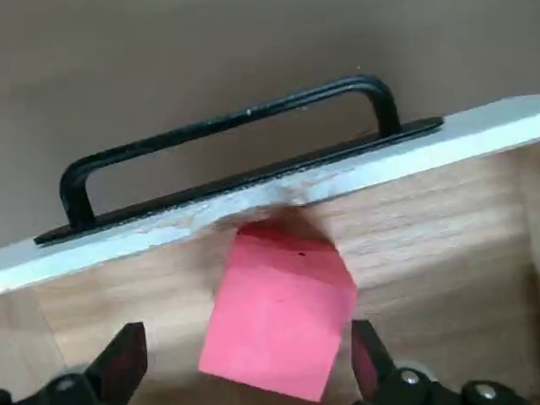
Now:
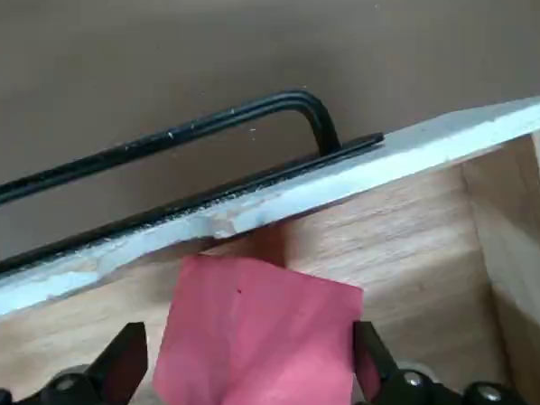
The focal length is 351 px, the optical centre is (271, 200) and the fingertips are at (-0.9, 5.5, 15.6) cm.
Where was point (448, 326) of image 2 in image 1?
[487, 303]
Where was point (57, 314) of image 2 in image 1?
[134, 266]
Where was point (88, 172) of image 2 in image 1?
[172, 143]
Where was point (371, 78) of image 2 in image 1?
[426, 59]
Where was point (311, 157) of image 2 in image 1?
[375, 137]
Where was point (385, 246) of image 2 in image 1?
[433, 223]
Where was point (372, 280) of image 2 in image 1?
[418, 255]
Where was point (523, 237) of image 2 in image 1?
out of view
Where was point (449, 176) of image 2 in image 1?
[504, 161]
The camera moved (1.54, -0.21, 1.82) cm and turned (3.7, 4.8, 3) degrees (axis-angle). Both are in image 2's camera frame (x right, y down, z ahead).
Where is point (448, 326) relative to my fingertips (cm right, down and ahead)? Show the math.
Match in image 1: (487, 303)
Lens distortion: small
Corrected for the turn = (487, 303) rotated by (-3.7, -4.8, -3) degrees = (458, 312)
Parallax in y = 312 - 326 = -14 px
Pixels from centre = 312 - 200 = 112 px
Depth = (focal length * move down - pixels from centre * move ahead) / parallax = (351 * (-0.21) - 112 * 1.82) / (-14) = (-73.71 - 203.84) / (-14) = -277.55 / (-14) = 19.8 cm
Right of the camera ≈ 10.1 cm
Down from the camera ≈ 7.2 cm
Offset = (right, down, depth) - fingertips = (10.1, 7.2, 19.8) - (-0.9, 5.5, 15.6) = (11.0, 1.7, 4.2) cm
If I closed now, would that point be between the fingertips? no
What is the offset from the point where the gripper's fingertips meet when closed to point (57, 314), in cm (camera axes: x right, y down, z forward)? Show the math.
Match in image 1: (134, 266)
Lens distortion: small
Corrected for the turn = (134, 266) rotated by (-3.7, -4.8, -3) degrees = (101, 301)
Parallax in x = 101 - 57 = 44 px
Pixels from centre = 101 - 271 = -170 px
Depth = (focal length * move right - pixels from centre * move ahead) / parallax = (351 * 1.54 - (-170) * 1.82) / 44 = (540.54 - (-309.4)) / 44 = 849.94 / 44 = 19.3 cm
Right of the camera = (x - centre x) * depth / focal length = (57 - 271) * 19.3 / 351 = -11.8 cm
Down from the camera = (y - centre y) * depth / focal length = (314 - 200) * 19.3 / 351 = 6.3 cm
Offset = (right, down, depth) - fingertips = (-11.8, 6.3, 19.3) - (-0.9, 5.5, 15.6) = (-10.9, 0.8, 3.7) cm
If I closed now, would that point be between the fingertips? no
